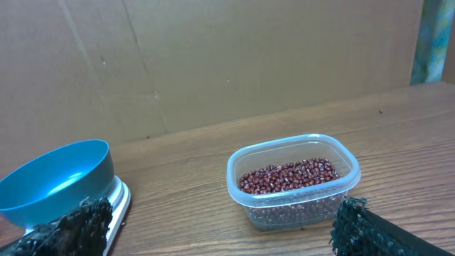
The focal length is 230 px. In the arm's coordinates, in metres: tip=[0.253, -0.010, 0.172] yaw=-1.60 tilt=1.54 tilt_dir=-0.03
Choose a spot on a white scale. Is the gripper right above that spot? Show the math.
White scale: at (119, 194)
Where the gripper would land: below the picture
Gap right in the picture ~ -0.209 m
Gap up in the picture ~ 0.218 m
Picture right, in the arm's axes = (cos(yaw), sin(yaw)) = (cos(-1.60), sin(-1.60)) = (-0.029, -1.000)
Picture up, in the arm's axes = (-sin(yaw), cos(yaw)) = (1.000, -0.029)
Move = gap right * picture right + gap up * picture up = -0.209 * (-0.029, -1.000) + 0.218 * (1.000, -0.029) = (0.224, 0.203) m
New position = tip + move = (0.253, -0.010) + (0.224, 0.203) = (0.477, 0.193) m
Length of the move = sqrt(0.224**2 + 0.203**2) = 0.302 m
Lined up (within 0.02 m)? 0.302 >= 0.02, so no
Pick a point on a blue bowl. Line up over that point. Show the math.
Blue bowl: at (68, 175)
Where the gripper would land: below the picture
Gap right in the picture ~ -0.322 m
Gap up in the picture ~ 0.267 m
Picture right, in the arm's axes = (cos(yaw), sin(yaw)) = (cos(-1.60), sin(-1.60)) = (-0.029, -1.000)
Picture up, in the arm's axes = (-sin(yaw), cos(yaw)) = (1.000, -0.029)
Move = gap right * picture right + gap up * picture up = -0.322 * (-0.029, -1.000) + 0.267 * (1.000, -0.029) = (0.276, 0.314) m
New position = tip + move = (0.253, -0.010) + (0.276, 0.314) = (0.529, 0.304) m
Length of the move = sqrt(0.276**2 + 0.314**2) = 0.418 m
Lined up to begin with (within 0.02 m)? 0.418 >= 0.02, so no
